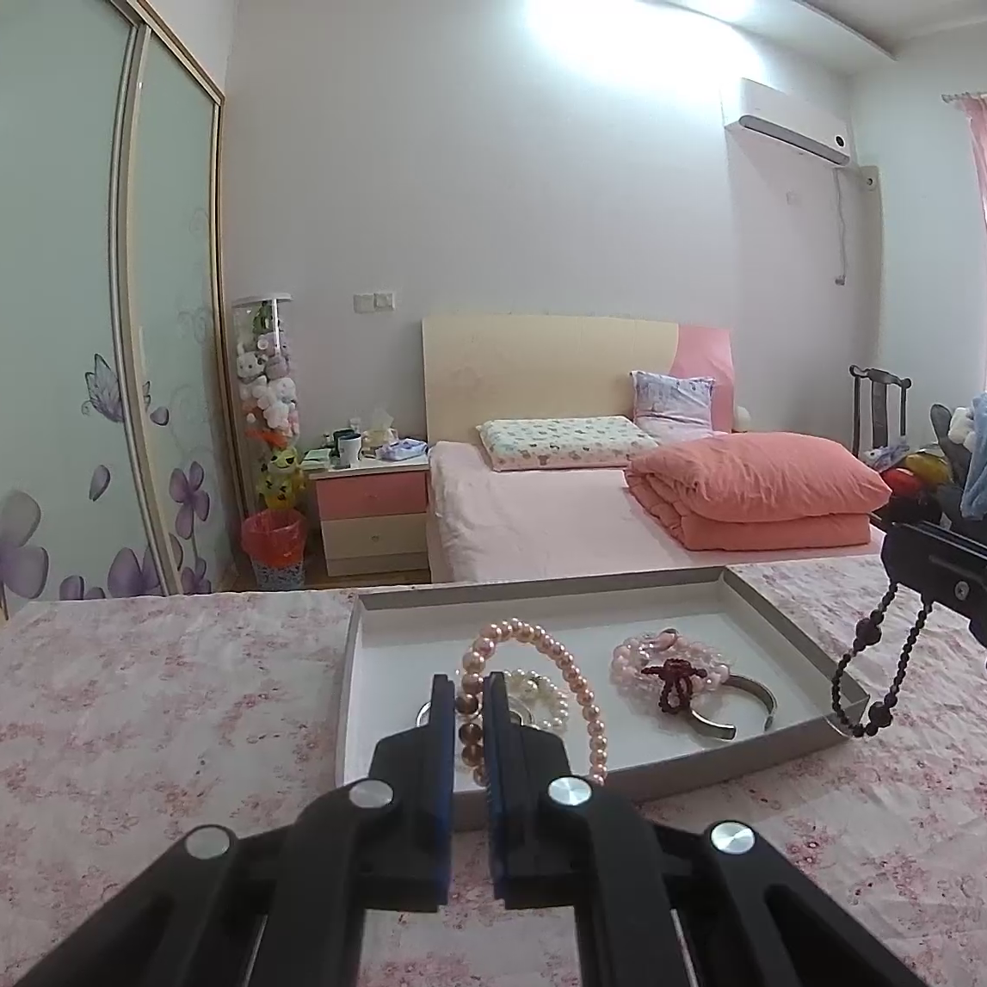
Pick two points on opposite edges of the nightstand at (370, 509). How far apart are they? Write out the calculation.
True span ≈ 46.7 cm
Opposite edges: (367, 459), (375, 572)
Span in pixels = sqrt((375 - 367)^2 + (572 - 459)^2) = 113 px
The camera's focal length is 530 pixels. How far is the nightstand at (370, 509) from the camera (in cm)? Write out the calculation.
Depth = focal length * true span / span in pixels = 530 * 46.7 / 113 = 219.0 cm
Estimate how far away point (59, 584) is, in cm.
95.8
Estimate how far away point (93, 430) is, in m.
1.11
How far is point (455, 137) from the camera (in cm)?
177.5
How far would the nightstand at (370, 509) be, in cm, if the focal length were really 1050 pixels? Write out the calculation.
Depth = focal length * true span / span in pixels = 1050 * 46.7 / 113 = 433.9 cm
